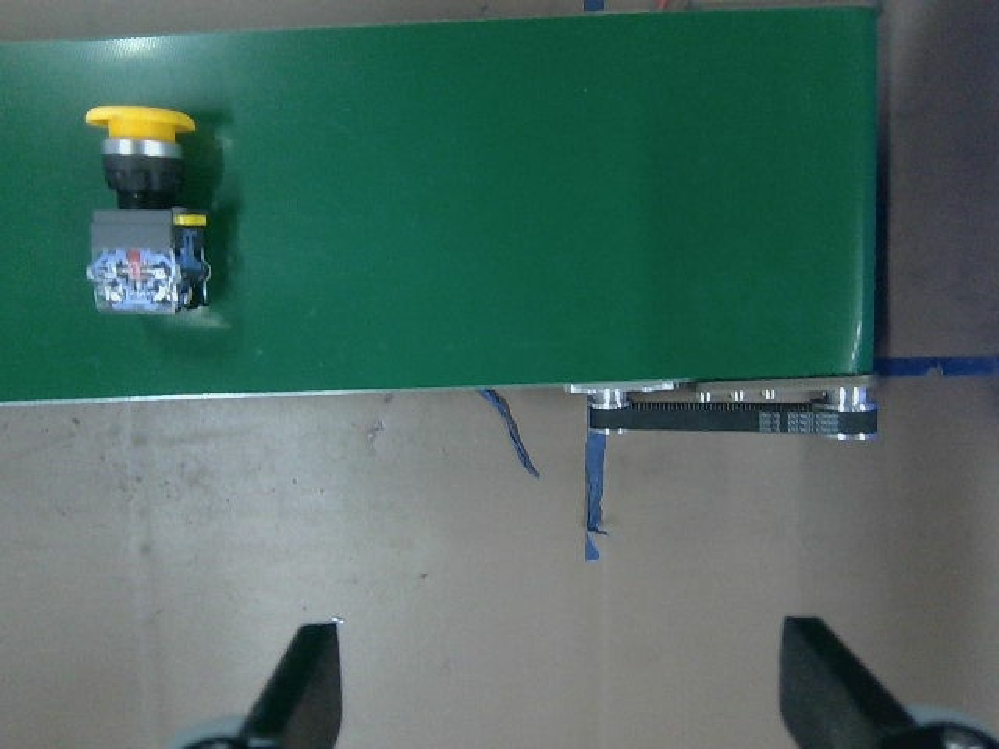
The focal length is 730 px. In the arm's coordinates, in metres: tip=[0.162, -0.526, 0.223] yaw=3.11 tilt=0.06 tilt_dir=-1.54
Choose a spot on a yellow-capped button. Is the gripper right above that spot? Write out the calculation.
Yellow-capped button: at (141, 124)
Going straight down, the gripper lands at: (528, 460)
Error right in the picture: about -0.154 m
Error up in the picture: about 0.154 m
Picture right, in the arm's axes = (cos(yaw), sin(yaw)) = (cos(3.11), sin(3.11)) = (-1.000, 0.032)
Picture up, in the arm's axes = (-sin(yaw), cos(yaw)) = (-0.032, -1.000)
Move = error right * picture right + error up * picture up = -0.154 * (-1.000, 0.032) + 0.154 * (-0.032, -1.000) = (0.149, -0.159) m
Goal = tip + move = (0.162, -0.526) + (0.149, -0.159) = (0.311, -0.685) m
Length of the move = sqrt(0.149^2 + (-0.159)^2) = 0.218 m
Lined up (within 0.02 m)? 0.218 >= 0.02, so no
